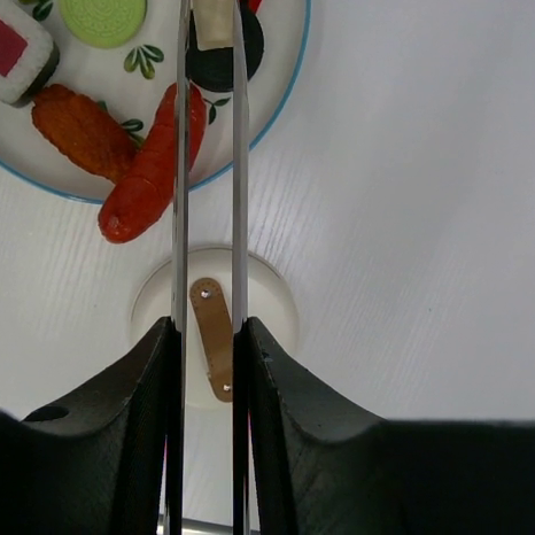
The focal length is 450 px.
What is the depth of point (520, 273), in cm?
31.6
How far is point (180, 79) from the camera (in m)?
0.233
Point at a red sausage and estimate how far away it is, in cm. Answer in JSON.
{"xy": [141, 196], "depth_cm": 22.4}
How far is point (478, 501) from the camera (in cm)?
3.0
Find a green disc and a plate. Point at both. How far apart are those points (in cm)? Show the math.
Green disc: at (102, 13), depth: about 23.5 cm
Plate: at (129, 76), depth: about 24.7 cm
Gap in the image plane: about 3.1 cm
Depth gap = 24.7 - 23.5 = 1.2 cm
Total distance = sqrt(gap in the image plane^2 + depth gap^2) = sqrt(3.1^2 + 1.2^2) = 3.3 cm
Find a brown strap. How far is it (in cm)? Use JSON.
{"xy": [208, 296], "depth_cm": 26.4}
